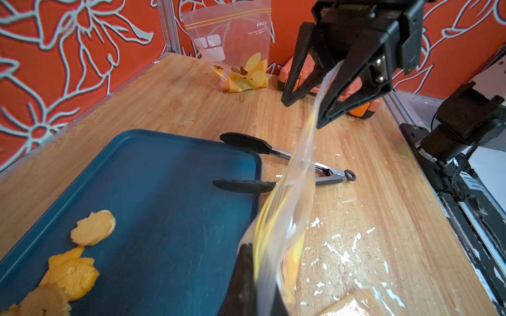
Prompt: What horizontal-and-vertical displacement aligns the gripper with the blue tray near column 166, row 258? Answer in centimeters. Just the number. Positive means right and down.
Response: -11.0, 11.8

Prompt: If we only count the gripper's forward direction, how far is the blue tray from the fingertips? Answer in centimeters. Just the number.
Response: 7.6

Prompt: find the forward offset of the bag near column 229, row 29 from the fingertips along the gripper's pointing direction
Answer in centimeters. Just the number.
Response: 37.6

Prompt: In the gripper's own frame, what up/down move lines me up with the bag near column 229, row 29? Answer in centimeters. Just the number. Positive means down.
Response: -13.6

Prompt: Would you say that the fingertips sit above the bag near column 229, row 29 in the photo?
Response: no

